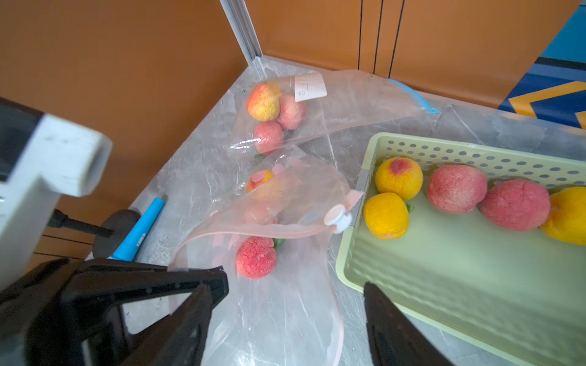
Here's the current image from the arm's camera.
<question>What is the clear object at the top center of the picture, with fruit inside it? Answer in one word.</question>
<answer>Bag</answer>
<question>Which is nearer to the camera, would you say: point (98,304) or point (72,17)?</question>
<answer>point (98,304)</answer>
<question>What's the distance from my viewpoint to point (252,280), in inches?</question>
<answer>13.7</answer>
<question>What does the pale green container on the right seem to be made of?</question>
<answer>It seems to be made of plastic.</answer>
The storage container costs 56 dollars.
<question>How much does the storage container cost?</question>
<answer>The storage container costs 56 dollars.</answer>
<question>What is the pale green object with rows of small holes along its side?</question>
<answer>It is a basket holding fruit.</answer>
